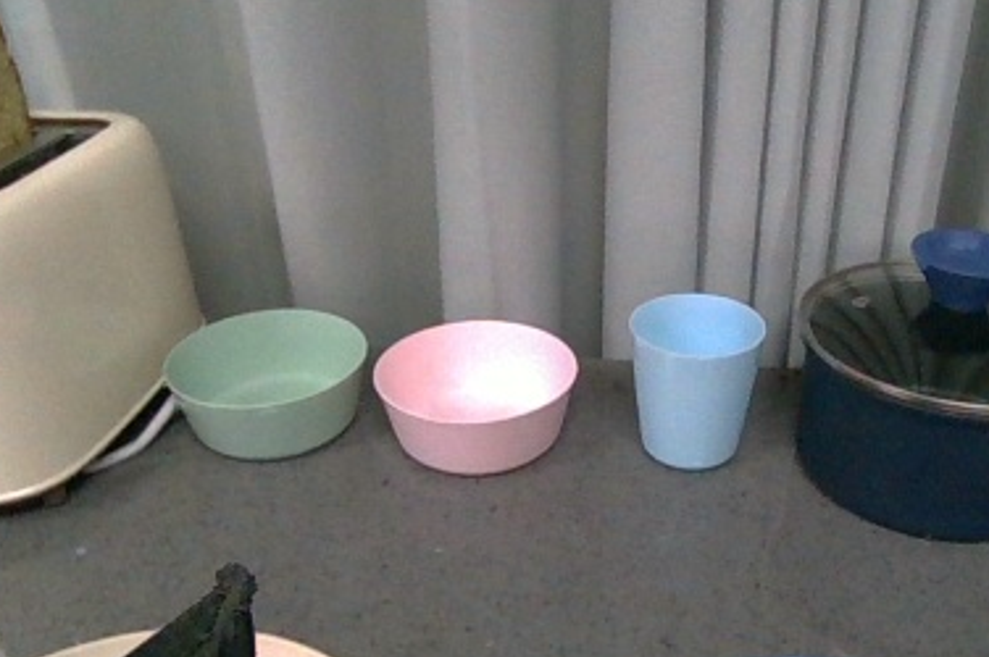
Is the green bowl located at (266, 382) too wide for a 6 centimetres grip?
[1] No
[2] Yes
[2] Yes
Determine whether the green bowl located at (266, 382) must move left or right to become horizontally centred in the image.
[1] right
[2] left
[1] right
